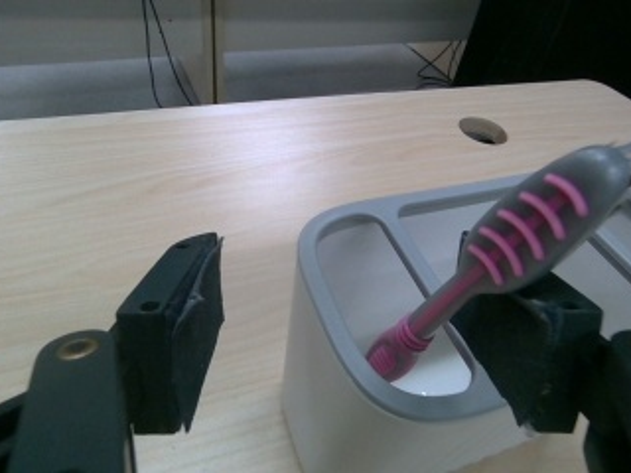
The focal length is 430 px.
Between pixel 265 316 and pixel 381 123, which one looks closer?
pixel 265 316

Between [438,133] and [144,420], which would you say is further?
[438,133]

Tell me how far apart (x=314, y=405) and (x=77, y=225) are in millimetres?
210

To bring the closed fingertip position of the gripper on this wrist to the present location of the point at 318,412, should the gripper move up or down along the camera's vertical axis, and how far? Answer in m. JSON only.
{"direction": "down", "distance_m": 0.053}

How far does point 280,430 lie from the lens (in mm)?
204

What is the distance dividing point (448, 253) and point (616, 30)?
4.231 ft

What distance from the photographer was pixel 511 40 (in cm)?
138.9

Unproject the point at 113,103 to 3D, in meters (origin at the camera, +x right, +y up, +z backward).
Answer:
(-0.686, 0.452, -1.420)

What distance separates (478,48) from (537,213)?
1.68 metres

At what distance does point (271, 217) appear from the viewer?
30.4 cm

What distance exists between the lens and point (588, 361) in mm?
70

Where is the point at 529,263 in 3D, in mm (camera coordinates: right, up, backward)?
(34, -4, -69)

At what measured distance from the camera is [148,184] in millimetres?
311

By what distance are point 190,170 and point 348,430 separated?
0.831ft

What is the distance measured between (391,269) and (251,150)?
0.22 metres

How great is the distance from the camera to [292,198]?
1.055 feet

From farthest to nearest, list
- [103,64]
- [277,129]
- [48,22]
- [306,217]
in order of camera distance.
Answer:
[103,64] > [48,22] > [277,129] > [306,217]

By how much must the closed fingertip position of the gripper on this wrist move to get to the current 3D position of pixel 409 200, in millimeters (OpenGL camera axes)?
(29, 21, -45)

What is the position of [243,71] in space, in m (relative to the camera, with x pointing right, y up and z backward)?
(-0.295, 0.673, -1.736)

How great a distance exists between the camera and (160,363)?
6.9 centimetres

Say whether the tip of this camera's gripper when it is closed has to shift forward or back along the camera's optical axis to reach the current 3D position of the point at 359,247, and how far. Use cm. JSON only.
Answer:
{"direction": "forward", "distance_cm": 4.8}

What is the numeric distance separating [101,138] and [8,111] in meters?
1.33

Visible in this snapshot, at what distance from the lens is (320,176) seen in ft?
1.13

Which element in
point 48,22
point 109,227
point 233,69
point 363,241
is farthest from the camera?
point 233,69

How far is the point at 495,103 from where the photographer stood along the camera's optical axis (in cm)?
47.9

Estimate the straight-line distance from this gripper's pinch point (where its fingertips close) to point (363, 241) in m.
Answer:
0.05

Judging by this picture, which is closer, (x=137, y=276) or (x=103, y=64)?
(x=137, y=276)
